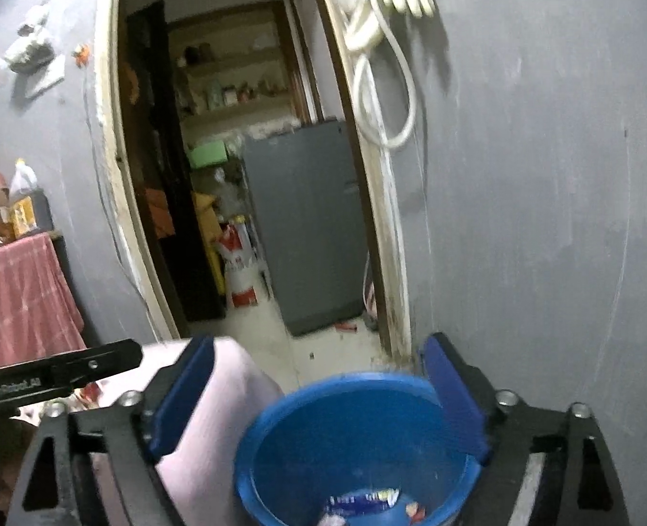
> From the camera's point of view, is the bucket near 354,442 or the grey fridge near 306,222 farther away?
The grey fridge is the more distant one.
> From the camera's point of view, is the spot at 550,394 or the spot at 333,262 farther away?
The spot at 333,262 is the more distant one.
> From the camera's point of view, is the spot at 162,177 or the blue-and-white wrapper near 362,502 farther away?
The spot at 162,177 is the more distant one.
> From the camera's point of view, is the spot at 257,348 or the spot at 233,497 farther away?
The spot at 257,348 is the more distant one.
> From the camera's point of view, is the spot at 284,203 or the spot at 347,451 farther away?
The spot at 284,203 is the more distant one.
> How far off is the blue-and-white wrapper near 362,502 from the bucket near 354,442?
Looks like 142 mm.
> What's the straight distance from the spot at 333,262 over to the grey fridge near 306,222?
Around 199 mm, point to point.
